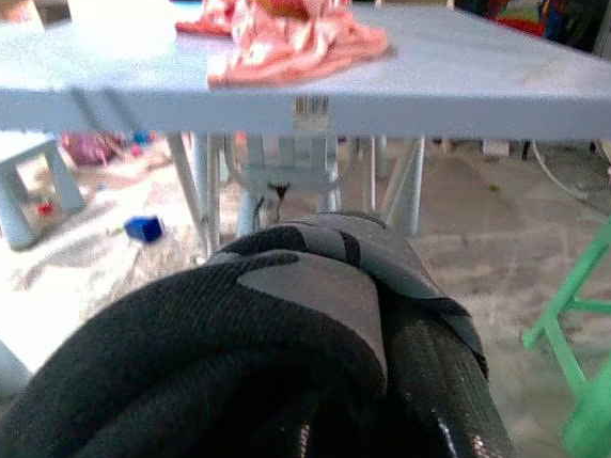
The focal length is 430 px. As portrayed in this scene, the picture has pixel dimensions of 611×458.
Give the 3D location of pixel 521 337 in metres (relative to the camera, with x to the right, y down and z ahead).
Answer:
(0.536, 0.270, 1.081)

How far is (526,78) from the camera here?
1.315 ft

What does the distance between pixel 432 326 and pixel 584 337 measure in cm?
125.2

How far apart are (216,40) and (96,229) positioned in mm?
1106

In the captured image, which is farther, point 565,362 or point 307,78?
point 565,362

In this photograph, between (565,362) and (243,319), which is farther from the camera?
(565,362)

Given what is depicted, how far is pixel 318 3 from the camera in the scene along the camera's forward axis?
0.48m

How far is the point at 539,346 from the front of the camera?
1057 millimetres

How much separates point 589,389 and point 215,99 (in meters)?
0.89

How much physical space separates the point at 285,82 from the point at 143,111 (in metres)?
0.12

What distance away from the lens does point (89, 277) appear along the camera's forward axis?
1231 millimetres

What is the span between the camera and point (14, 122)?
13.40 inches

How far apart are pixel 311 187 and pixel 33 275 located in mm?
887

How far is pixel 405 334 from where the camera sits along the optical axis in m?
0.07

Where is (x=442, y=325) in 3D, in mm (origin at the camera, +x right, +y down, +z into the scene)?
(22, 15, 69)

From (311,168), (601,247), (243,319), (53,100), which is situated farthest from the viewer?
(311,168)

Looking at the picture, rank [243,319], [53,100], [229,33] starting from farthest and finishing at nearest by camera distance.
[229,33] → [53,100] → [243,319]

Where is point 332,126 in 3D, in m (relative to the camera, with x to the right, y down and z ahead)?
(0.023, -0.086, 0.360)

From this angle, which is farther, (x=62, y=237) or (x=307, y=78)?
(x=62, y=237)

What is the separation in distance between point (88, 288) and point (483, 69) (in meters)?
1.14

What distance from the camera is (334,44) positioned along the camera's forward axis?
0.42 metres

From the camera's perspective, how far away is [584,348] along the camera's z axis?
1.06 m

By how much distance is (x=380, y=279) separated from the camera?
0.07 m
